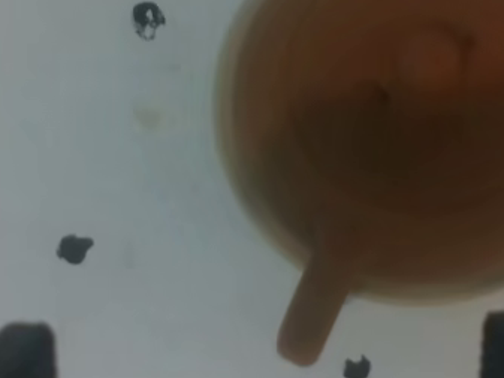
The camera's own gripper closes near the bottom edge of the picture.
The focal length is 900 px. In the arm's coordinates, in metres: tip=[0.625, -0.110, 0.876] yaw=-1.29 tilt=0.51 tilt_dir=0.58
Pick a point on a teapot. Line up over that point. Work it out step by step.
Teapot: pixel (423, 103)
Going straight down, the gripper lands at: (306, 303)
Gap right in the picture ≈ 0.026 m
Gap up in the picture ≈ 0.043 m
Picture right, in the arm's axes = (cos(yaw), sin(yaw)) = (cos(-1.29), sin(-1.29)) = (0.277, -0.961)
Picture up, in the arm's axes = (-sin(yaw), cos(yaw)) = (0.961, 0.277)
Move = gap right · picture right + gap up · picture up = 0.026 · (0.277, -0.961) + 0.043 · (0.961, 0.277) = (0.049, -0.013) m
Goal = tip + move = (0.625, -0.110) + (0.049, -0.013) = (0.674, -0.123) m
Distance to move = √(0.049² + (-0.013)²) = 0.051 m
Lined up to begin with (within 0.02 m)? 0.051 ≥ 0.02, so no
